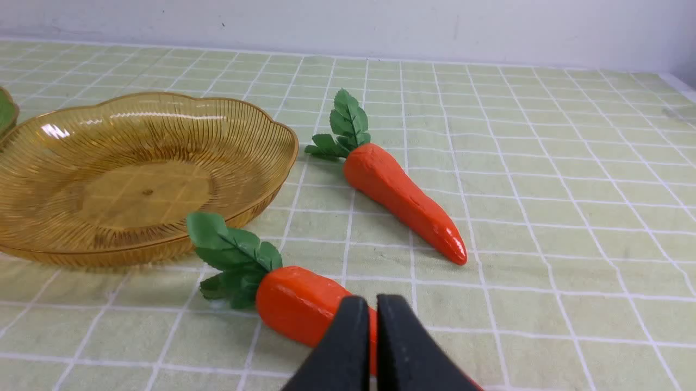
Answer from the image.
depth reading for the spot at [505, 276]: 344 millimetres
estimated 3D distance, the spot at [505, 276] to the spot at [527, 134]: 245 millimetres
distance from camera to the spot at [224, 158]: 461 millimetres
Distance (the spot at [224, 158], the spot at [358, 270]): 194 millimetres
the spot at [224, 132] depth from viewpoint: 477 millimetres
